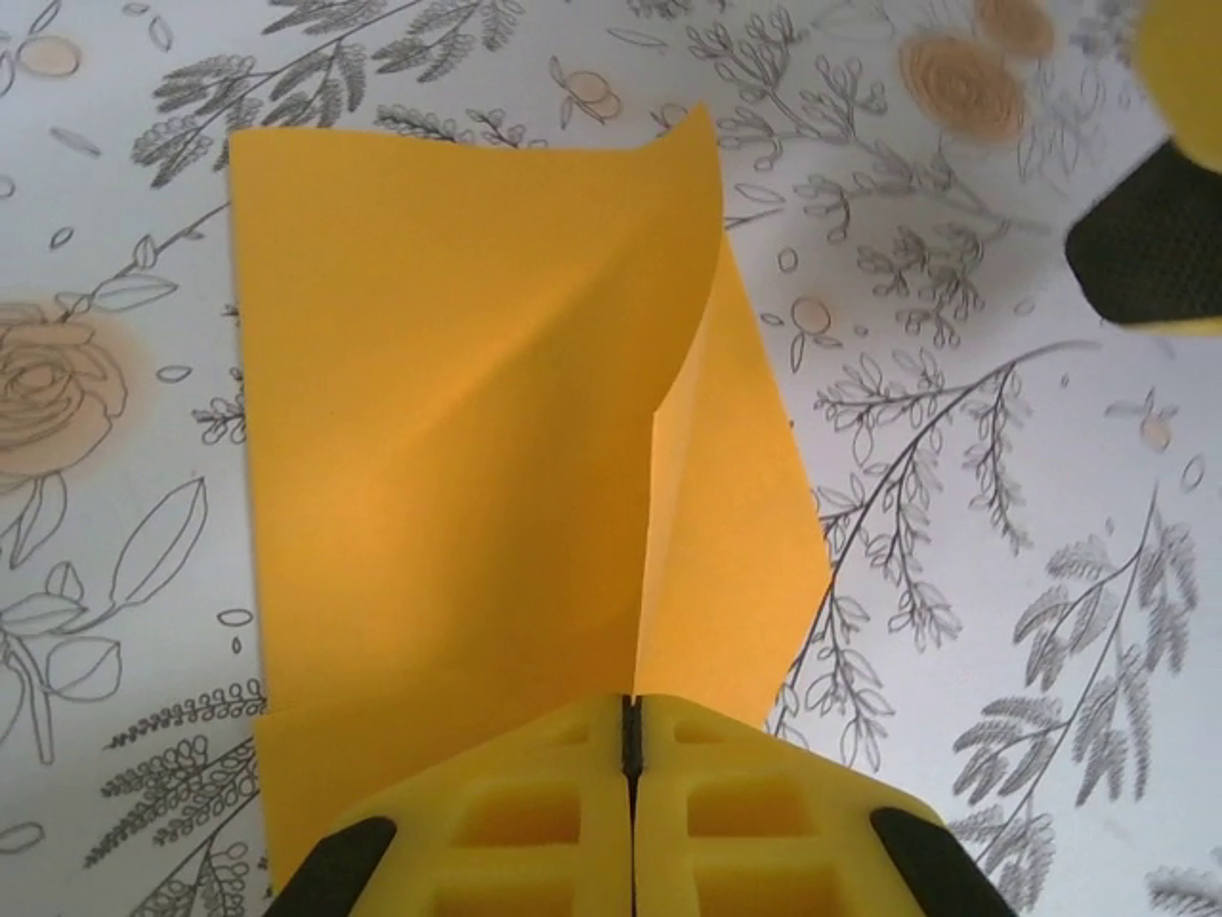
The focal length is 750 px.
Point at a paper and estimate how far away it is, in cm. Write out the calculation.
Location: (524, 453)
Edges: (254, 506), (807, 482)
Size in pixels = sqrt((807 - 254)^2 + (506 - 482)^2) = 554 px
Actual size: about 9.6 cm
Depth = focal length * actual size / size in pixels = 750 * 9.6 / 554 = 13.0 cm
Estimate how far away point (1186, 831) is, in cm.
13.8
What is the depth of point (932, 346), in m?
0.163
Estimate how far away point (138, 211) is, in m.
0.124
